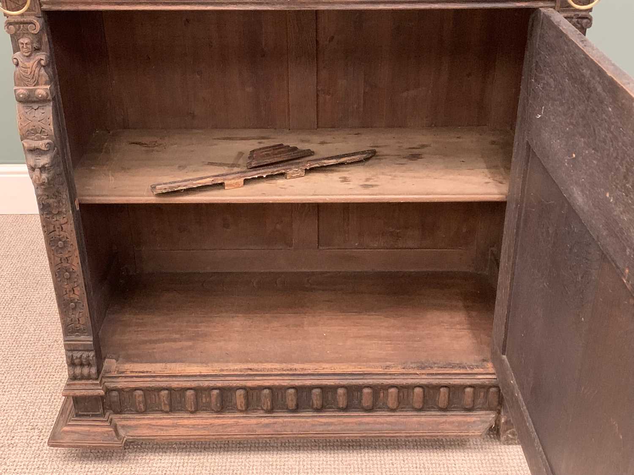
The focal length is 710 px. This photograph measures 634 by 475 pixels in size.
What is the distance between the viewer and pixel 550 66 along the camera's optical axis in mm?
1093

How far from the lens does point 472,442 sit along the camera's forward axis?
5.30ft

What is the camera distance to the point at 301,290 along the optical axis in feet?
5.90

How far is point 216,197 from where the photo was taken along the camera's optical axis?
4.53ft

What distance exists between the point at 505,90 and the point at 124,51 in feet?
2.87

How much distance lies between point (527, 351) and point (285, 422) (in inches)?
22.2

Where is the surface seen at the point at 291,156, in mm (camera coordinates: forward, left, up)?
(1508, 53, 171)

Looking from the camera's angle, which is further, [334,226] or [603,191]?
[334,226]

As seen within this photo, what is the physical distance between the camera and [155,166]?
150 cm

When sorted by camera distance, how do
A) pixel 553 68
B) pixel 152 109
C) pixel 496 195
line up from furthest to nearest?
pixel 152 109 → pixel 496 195 → pixel 553 68

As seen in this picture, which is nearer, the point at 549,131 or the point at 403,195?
the point at 549,131

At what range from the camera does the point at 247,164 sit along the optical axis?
148 centimetres

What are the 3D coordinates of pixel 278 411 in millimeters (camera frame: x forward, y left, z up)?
(1553, 84, -379)

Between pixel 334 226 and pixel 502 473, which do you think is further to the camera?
pixel 334 226

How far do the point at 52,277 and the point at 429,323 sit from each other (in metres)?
0.84

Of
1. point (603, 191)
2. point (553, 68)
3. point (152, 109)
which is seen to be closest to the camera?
point (603, 191)

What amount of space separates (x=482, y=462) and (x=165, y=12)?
3.95ft

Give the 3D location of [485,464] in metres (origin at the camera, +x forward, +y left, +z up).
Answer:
(1.55, -0.37, -0.49)

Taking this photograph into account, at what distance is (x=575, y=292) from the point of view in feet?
3.33

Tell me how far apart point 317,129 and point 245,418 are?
0.68 metres

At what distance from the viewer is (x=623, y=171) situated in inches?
32.9

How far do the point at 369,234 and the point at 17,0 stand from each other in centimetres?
100

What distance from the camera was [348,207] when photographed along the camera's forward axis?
1.81 metres
